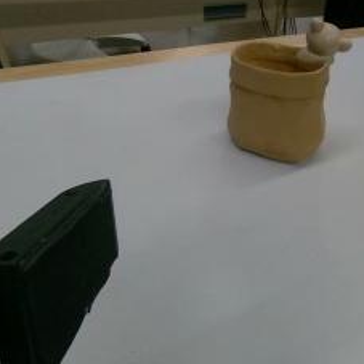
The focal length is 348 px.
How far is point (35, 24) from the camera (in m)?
1.23
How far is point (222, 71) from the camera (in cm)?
43.3
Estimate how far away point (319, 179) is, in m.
0.28
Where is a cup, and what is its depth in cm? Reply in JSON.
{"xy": [278, 102], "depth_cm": 25.6}
